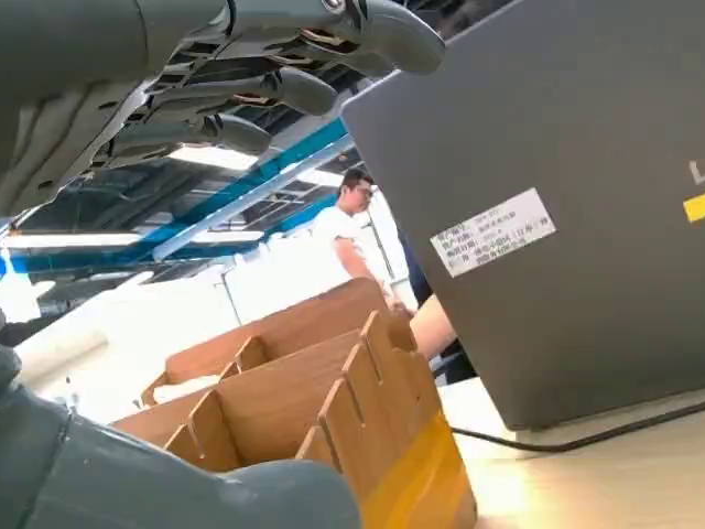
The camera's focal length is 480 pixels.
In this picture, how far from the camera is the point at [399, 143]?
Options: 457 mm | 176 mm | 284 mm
284 mm
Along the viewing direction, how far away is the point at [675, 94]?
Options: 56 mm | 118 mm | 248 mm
248 mm
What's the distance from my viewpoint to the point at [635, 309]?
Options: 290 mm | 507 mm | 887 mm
290 mm
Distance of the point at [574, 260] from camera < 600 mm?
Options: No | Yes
Yes
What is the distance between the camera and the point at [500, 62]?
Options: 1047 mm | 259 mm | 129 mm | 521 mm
259 mm
